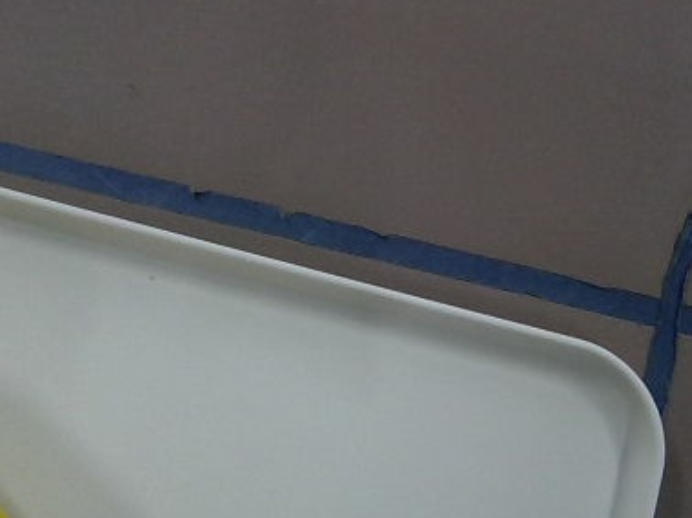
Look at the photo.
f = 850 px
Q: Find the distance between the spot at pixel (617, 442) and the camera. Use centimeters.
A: 26.8
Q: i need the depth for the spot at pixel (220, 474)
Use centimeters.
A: 27.6
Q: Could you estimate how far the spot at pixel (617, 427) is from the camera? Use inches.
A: 10.6
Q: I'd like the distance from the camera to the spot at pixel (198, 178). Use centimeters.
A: 29.4
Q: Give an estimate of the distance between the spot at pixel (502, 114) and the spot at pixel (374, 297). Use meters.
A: 0.079
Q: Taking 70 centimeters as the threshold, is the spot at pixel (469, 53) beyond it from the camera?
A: no
